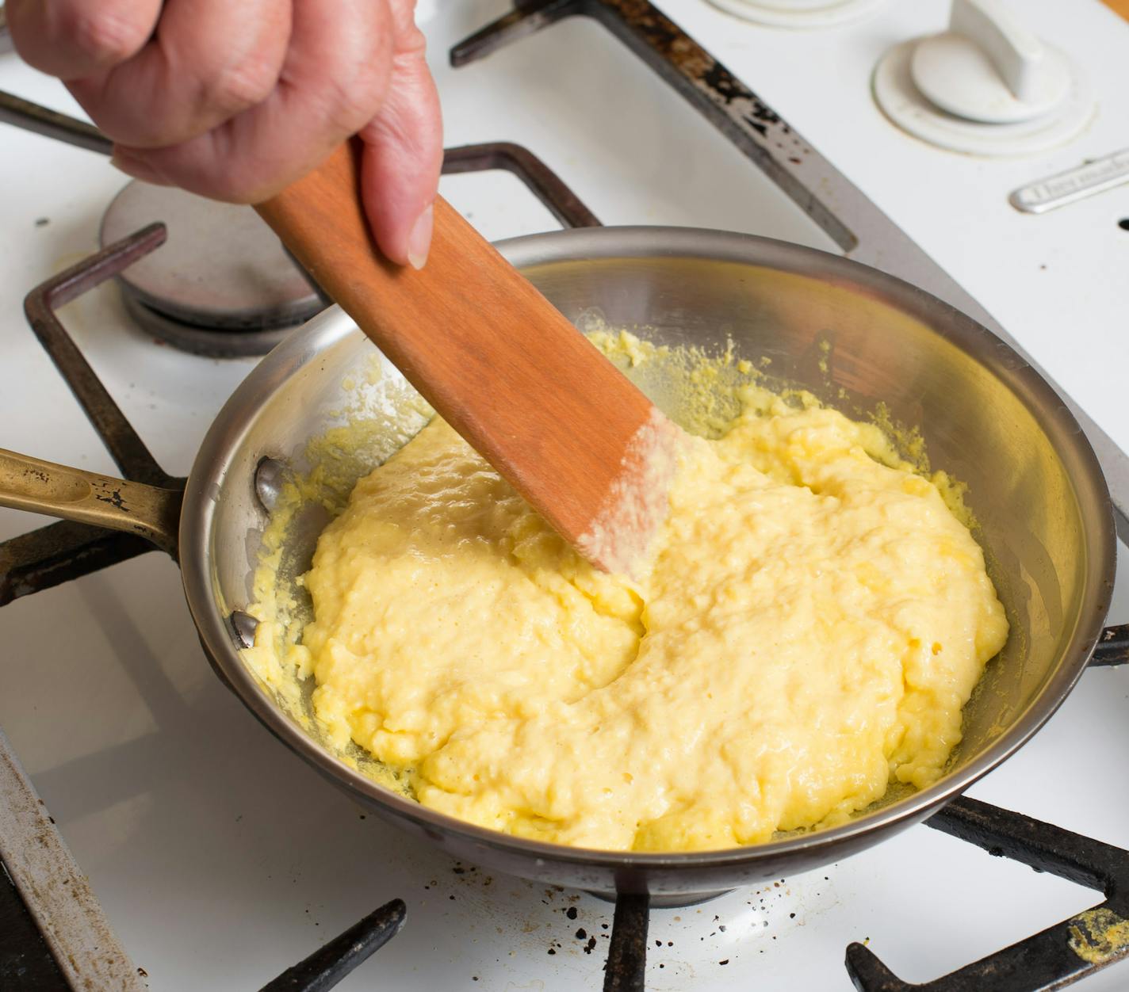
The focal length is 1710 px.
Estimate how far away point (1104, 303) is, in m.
0.567
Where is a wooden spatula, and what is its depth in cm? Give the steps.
Location: (493, 362)
Opposite edges: (300, 180), (660, 521)
Span in the image = sqrt((660 - 300)**2 + (521 - 180)**2) = 496 px
True span ~ 13.3 cm
Distance from the camera = focal length * true span / span in the image = 1710 * 13.3 / 496 = 45.9 cm
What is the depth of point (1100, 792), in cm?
47.1
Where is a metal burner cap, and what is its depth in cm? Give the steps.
Location: (209, 263)
Opposite edges: (107, 209), (313, 315)
Span in the image = sqrt((313 - 107)**2 + (315 - 209)**2) = 232 px
True span ~ 7.8 cm
Distance from the camera = focal length * true span / span in the image = 1710 * 7.8 / 232 = 57.5 cm
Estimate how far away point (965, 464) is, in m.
0.505
